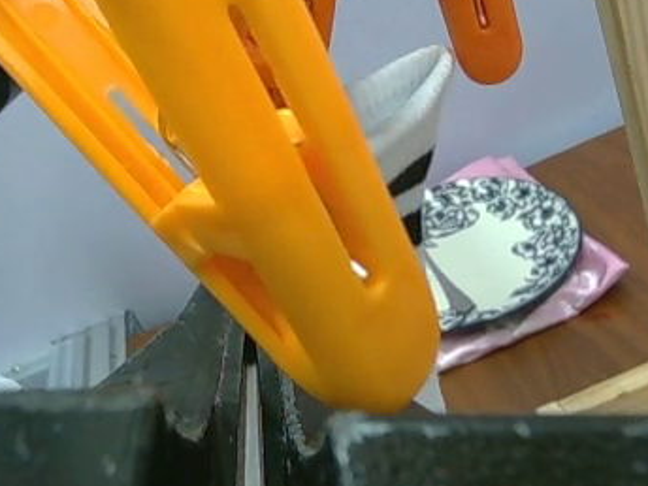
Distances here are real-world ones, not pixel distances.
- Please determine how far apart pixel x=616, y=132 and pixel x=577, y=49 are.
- 99 millimeters
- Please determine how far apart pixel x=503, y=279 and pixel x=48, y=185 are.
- 455 millimeters
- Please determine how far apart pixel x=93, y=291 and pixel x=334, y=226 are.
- 795 millimeters
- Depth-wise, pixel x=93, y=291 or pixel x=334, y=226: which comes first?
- Pixel x=334, y=226
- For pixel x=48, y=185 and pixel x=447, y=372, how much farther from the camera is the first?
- 118 millimeters
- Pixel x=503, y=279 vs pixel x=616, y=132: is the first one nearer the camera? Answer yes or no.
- Yes
